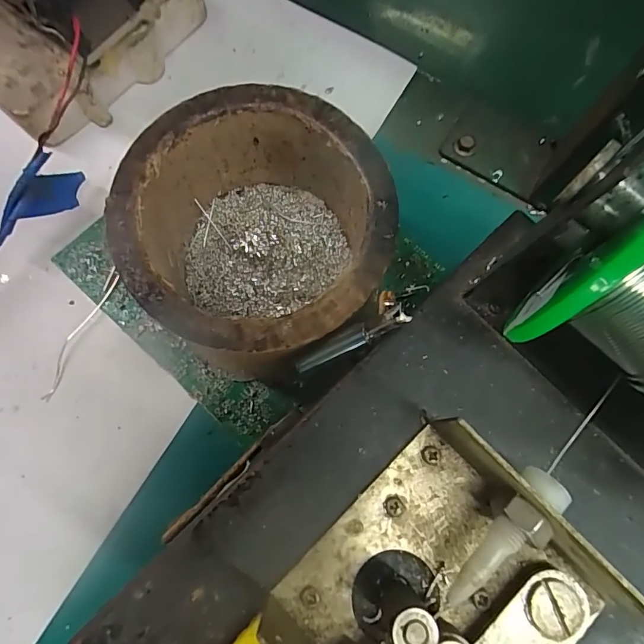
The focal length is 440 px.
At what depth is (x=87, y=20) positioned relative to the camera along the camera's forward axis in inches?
7.45

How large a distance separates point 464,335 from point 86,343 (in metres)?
0.159

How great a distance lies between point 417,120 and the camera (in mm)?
223

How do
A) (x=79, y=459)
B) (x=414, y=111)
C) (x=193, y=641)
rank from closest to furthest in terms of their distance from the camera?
(x=193, y=641) → (x=79, y=459) → (x=414, y=111)

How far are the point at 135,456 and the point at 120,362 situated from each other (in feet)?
0.134

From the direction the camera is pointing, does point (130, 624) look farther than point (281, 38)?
No

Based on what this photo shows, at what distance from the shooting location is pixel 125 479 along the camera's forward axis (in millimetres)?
180

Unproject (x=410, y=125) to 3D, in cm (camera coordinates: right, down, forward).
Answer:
(4.5, -10.0, 22.3)

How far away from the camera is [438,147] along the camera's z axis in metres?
0.220

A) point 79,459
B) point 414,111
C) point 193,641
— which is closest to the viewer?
point 193,641

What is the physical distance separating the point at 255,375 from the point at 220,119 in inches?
3.97

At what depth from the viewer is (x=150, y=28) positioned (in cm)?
20.2

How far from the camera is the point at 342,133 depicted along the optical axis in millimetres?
154

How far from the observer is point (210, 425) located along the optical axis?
0.609ft

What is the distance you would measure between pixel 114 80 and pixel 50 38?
0.094 feet

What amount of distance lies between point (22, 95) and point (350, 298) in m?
0.180

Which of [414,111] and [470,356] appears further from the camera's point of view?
[414,111]

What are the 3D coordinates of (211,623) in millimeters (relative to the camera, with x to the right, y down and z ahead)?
(-28, 75, 109)

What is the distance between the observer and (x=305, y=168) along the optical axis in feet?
0.608

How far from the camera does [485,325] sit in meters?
0.130

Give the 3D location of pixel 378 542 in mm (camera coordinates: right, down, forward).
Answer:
(15, 57, 114)

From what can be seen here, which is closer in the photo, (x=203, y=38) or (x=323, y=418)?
(x=323, y=418)
